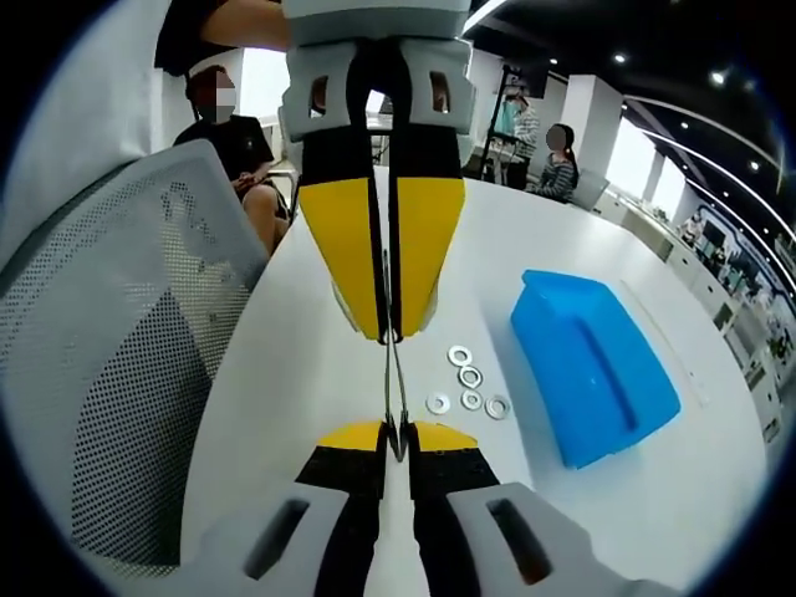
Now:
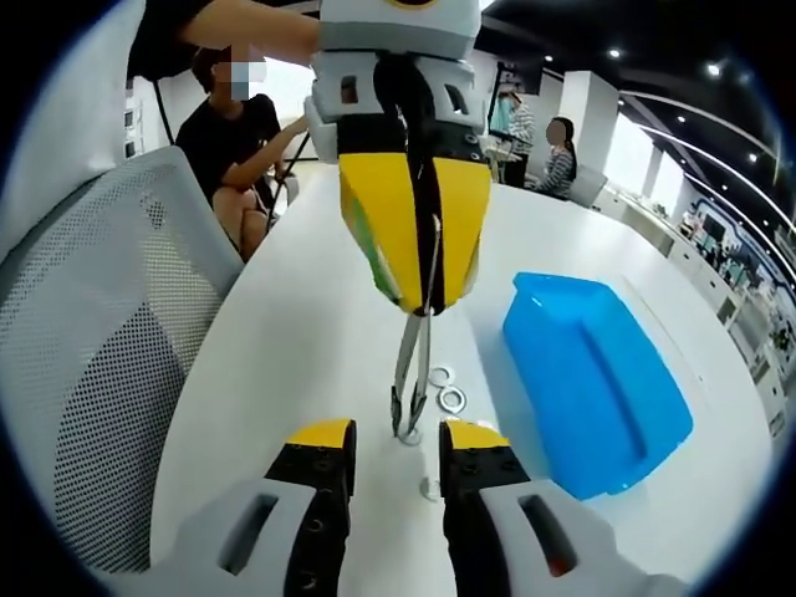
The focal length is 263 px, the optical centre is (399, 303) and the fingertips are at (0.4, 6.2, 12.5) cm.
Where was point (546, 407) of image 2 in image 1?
[551, 386]
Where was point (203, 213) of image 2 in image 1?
[231, 205]
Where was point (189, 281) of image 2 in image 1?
[217, 272]
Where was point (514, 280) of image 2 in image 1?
[522, 276]
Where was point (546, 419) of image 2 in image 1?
[551, 396]
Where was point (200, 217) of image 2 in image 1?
[228, 209]
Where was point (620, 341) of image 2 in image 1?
[615, 334]
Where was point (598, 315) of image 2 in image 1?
[596, 311]
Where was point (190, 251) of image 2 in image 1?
[218, 242]
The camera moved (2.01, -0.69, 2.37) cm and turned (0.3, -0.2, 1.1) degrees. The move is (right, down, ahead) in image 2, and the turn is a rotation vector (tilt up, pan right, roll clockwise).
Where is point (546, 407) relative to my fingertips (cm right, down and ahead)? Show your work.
Match in image 1: (551, 386)
Lens distortion: too large to triangulate
Estimated depth ≈ 14.0 cm
Right of the camera ≈ 9.4 cm
Down from the camera ≈ 6.6 cm
Offset = (right, down, depth) − fingertips = (9.4, 6.6, 14.0) − (0.4, 6.2, 12.5) = (9.0, 0.4, 1.5) cm
If I closed now, would that point be between the fingertips? no
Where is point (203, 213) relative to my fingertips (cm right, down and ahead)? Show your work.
Match in image 1: (231, 205)
Lens distortion: too large to triangulate
Estimated depth ≈ 19.4 cm
Right of the camera ≈ -19.2 cm
Down from the camera ≈ -8.9 cm
Offset = (right, down, depth) − fingertips = (-19.2, -8.9, 19.4) − (0.4, 6.2, 12.5) = (-19.6, -15.1, 6.9) cm
If I closed now, would that point be between the fingertips? no
